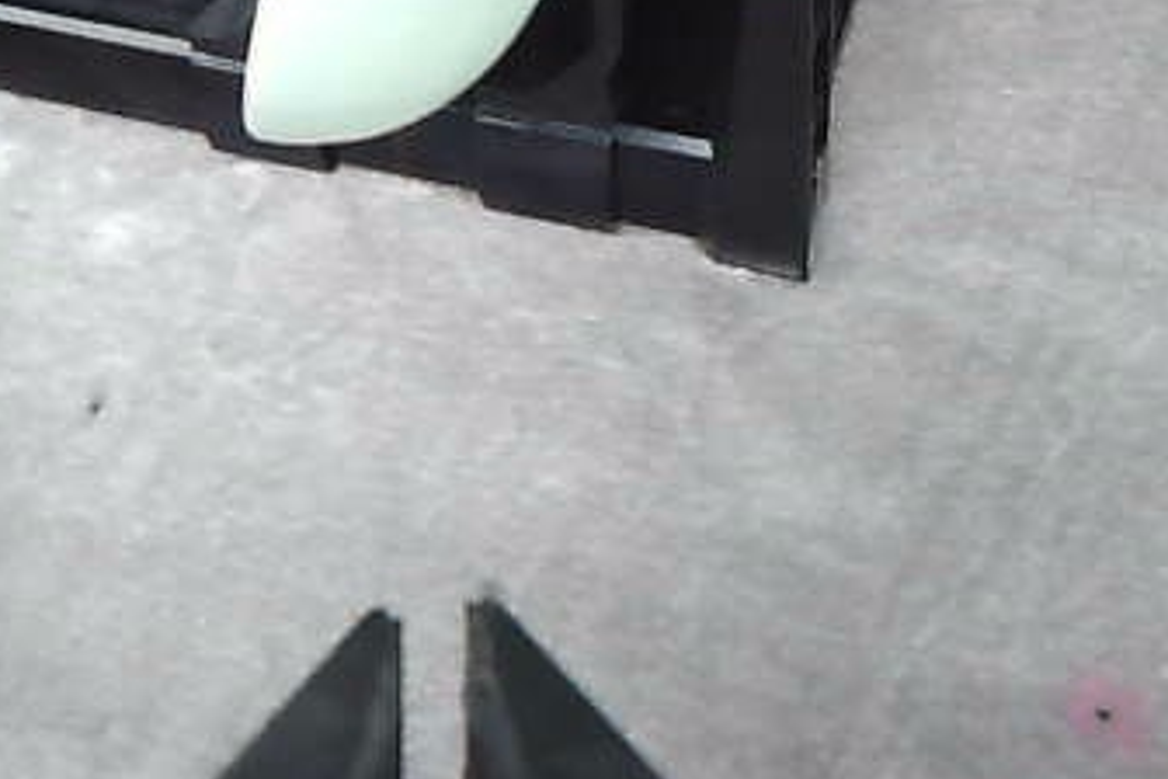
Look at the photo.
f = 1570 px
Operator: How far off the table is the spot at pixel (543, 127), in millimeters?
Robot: 21 millimeters.
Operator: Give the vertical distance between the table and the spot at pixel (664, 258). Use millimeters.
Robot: 0 millimeters.
